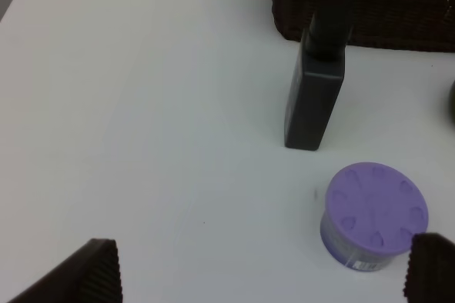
[request] Operator check: the purple-lidded tub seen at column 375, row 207 left or right of TCP?
[reply] Right.
[request] From the tips of the fingers, how far forward along the approach axis is the dark basket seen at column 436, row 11?
[reply] 0.378 meters.
[request] Ignoring left-right and up-down, how far ahead of the fingers along the approach axis is the purple-lidded tub?
[reply] 0.198 meters.
[request] How far does the dark basket sit to either side of the jaws?
[reply] Right: 0.184 meters.
